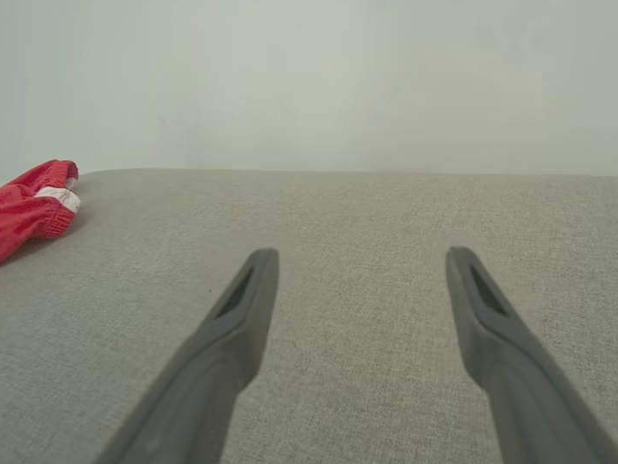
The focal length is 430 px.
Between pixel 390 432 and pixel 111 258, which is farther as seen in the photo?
pixel 111 258

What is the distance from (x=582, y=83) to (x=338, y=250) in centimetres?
33.7

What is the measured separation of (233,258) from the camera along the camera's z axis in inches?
11.50

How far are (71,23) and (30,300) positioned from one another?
0.557m

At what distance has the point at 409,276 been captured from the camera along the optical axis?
0.775ft

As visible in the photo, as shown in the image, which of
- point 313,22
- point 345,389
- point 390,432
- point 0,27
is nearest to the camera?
point 390,432

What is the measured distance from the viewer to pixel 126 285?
29.4 cm

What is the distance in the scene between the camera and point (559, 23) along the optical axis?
0.380m

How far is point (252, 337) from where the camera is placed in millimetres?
86

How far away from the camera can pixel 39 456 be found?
0.203m

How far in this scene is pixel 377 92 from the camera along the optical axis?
0.511m

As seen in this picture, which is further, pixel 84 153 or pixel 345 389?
pixel 84 153

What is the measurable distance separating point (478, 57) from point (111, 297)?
41.3 cm

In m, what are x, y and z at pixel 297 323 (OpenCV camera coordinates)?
(-0.005, 0.048, 0.226)

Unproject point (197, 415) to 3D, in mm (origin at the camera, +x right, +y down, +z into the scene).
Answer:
(-17, 28, 68)

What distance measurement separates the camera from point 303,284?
25.2 cm

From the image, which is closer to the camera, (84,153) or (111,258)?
(111,258)

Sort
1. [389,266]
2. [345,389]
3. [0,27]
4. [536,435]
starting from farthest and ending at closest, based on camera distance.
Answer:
1. [0,27]
2. [389,266]
3. [345,389]
4. [536,435]

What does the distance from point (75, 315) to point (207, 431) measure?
0.806 ft

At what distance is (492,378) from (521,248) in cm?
18.4

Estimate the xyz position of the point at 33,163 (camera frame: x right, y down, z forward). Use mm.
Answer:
(-556, -141, 932)

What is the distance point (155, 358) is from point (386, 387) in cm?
12.1

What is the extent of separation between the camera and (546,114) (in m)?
0.432
